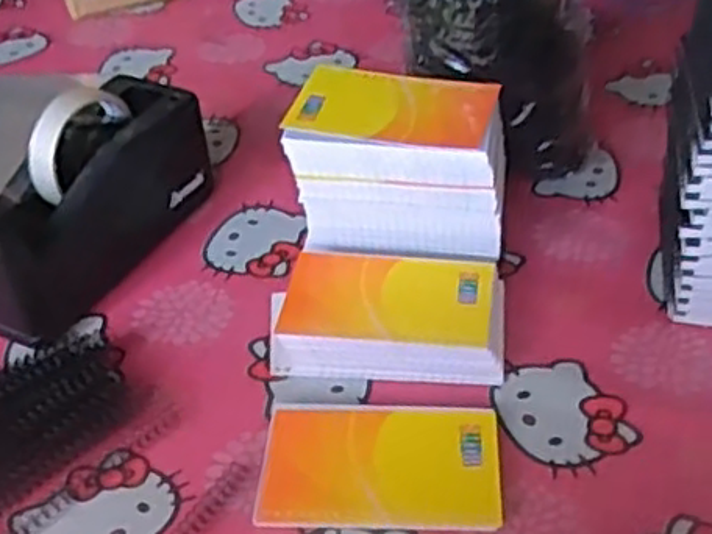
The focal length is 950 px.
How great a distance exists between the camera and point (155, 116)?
687mm

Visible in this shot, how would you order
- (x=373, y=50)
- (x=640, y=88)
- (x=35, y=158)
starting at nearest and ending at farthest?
(x=35, y=158), (x=640, y=88), (x=373, y=50)

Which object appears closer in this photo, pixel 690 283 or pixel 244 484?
pixel 244 484

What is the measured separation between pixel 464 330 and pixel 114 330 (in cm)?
23.7

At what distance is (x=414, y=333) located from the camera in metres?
0.581

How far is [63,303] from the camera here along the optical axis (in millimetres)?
635

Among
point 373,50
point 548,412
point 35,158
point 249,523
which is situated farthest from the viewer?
point 373,50

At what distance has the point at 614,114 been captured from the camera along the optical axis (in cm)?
83.1

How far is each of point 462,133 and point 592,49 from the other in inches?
14.04

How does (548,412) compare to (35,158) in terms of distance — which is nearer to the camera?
(548,412)

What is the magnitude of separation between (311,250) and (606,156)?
0.264 m

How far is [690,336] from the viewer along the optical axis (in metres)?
0.617

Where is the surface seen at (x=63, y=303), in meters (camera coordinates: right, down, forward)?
(-0.193, 0.024, 0.635)

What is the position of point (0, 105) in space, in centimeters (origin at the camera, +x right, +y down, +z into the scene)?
(-31.4, -14.3, 85.0)

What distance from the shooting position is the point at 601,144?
2.606 ft

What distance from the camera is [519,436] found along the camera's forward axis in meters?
0.559

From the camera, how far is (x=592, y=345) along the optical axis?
0.613 m

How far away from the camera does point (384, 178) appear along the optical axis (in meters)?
0.622

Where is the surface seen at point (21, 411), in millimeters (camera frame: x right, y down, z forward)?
(-198, 85, 568)

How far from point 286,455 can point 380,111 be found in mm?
234

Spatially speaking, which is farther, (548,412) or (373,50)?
(373,50)

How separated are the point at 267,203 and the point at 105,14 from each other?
0.421m

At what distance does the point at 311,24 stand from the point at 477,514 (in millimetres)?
648
